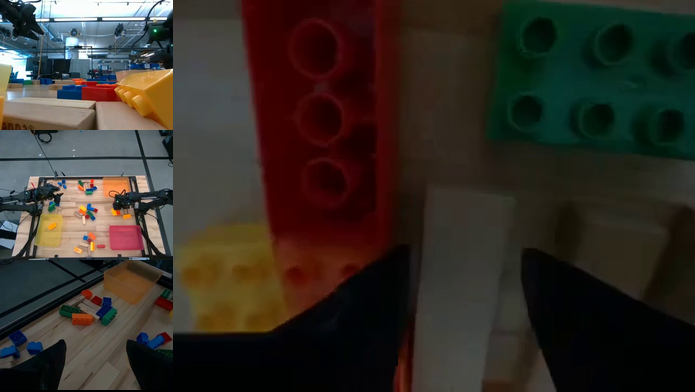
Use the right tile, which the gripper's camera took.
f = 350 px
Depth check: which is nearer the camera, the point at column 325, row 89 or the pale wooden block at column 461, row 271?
point at column 325, row 89
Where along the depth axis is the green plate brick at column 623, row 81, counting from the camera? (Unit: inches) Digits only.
3.2
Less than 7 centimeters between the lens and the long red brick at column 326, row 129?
no
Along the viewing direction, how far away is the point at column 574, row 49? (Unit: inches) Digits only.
3.2
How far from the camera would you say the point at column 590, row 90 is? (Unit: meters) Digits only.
0.083
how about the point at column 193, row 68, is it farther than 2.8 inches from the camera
yes
